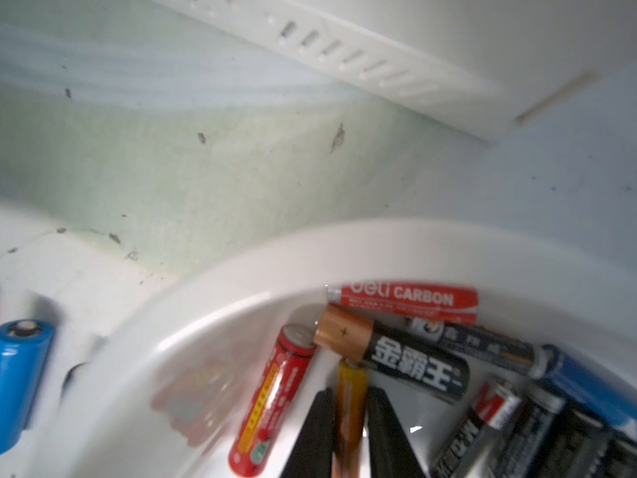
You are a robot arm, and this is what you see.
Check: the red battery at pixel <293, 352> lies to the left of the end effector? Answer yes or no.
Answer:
yes
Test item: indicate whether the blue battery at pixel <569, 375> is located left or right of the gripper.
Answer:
Horizontally, the blue battery at pixel <569, 375> is offset from the gripper to the right.
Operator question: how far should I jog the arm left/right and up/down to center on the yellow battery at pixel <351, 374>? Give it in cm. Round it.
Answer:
Aligning the claw with the yellow battery at pixel <351, 374> in the tool frame takes 0 centimetres to the right and 2 centimetres up.
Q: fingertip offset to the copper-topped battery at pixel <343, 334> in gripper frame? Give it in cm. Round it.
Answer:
For the tool tip to get to the copper-topped battery at pixel <343, 334>, move it 0 centimetres to the right, 3 centimetres up and 0 centimetres back.
